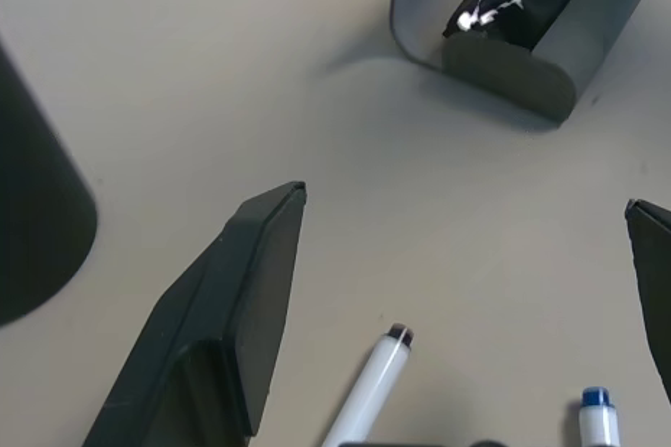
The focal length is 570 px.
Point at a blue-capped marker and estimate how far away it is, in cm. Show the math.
Pixel: (596, 413)
Edge pixels: (578, 420), (617, 415)
Size in pixels = √((617 − 578)² + (420 − 415)²) = 39 px
Physical size ≈ 1.1 cm
Depth = focal length × physical size / size in pixels = 570 × 1.1 / 39 = 16.1 cm
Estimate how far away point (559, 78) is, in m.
0.220
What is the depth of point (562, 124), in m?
0.236
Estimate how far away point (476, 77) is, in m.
0.241
